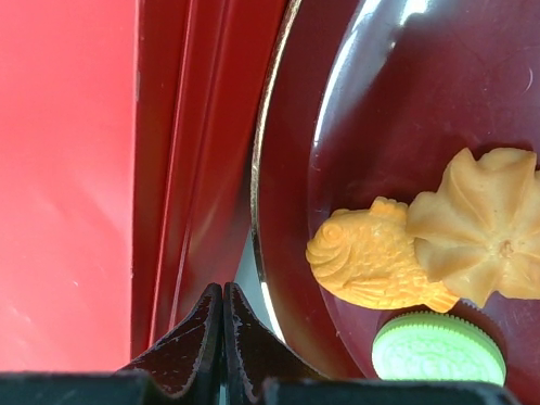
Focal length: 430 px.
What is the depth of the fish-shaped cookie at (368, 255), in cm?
13.8
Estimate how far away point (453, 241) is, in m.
0.11
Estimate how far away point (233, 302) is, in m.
0.12
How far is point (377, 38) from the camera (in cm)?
11.5
